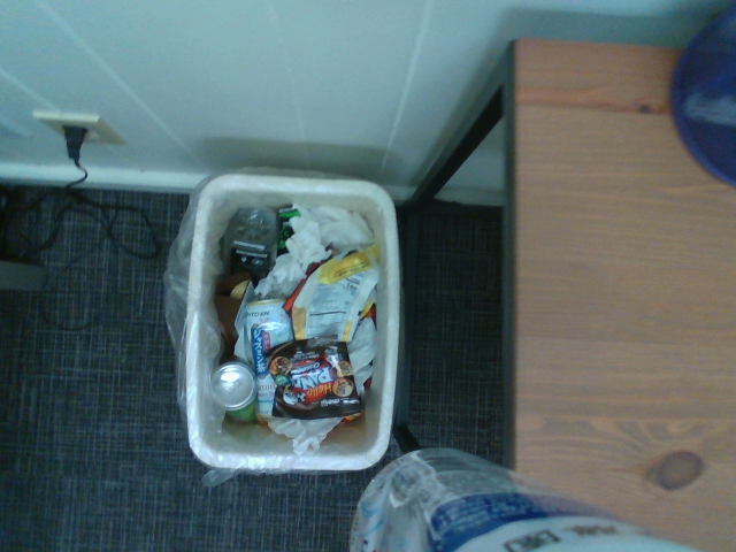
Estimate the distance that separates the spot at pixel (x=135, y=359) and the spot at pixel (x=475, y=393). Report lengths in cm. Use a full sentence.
Measured in 3D, the distance from the spot at pixel (x=135, y=359) to the spot at pixel (x=475, y=393) is 57.3 cm.

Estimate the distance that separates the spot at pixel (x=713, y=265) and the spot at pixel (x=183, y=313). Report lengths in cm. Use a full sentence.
Measured in 3D, the distance from the spot at pixel (x=713, y=265) to the spot at pixel (x=183, y=313) is 57.8 cm.

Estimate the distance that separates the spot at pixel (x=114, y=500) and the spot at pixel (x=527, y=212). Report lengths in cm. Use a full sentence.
Measured in 3D, the distance from the spot at pixel (x=114, y=500) to the spot at pixel (x=527, y=212) is 97.3 cm.

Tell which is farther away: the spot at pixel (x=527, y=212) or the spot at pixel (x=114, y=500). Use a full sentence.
Of the spot at pixel (x=527, y=212) and the spot at pixel (x=114, y=500), the camera is farther from the spot at pixel (x=114, y=500).

